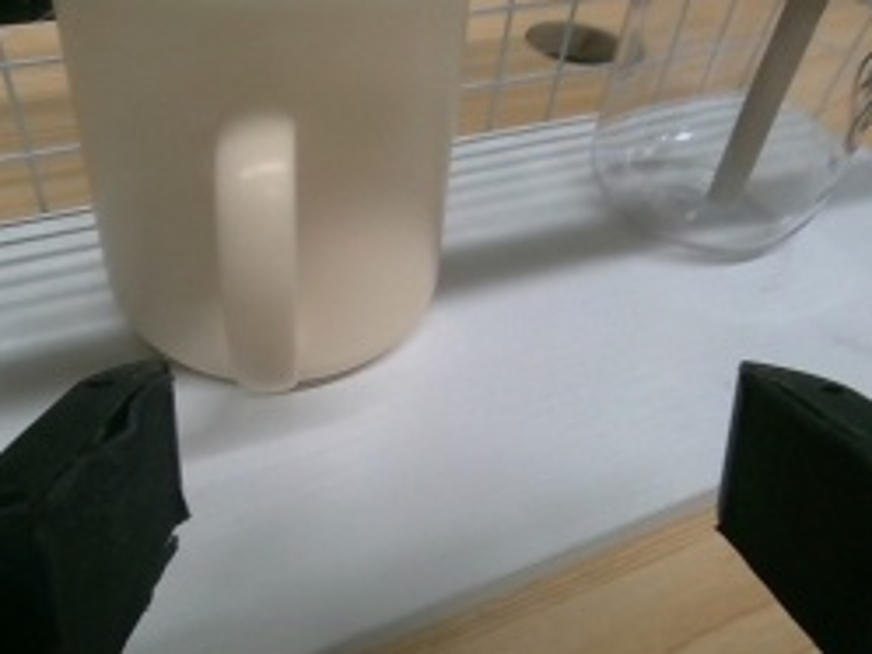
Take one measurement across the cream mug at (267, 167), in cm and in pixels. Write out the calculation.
Actual size ≈ 7.4 cm
Endpoints: (89, 167), (446, 167)
Size in the image = 446 - 89 = 357 px
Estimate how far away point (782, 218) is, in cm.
21.3
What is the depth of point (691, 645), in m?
0.163
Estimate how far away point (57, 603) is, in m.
0.068
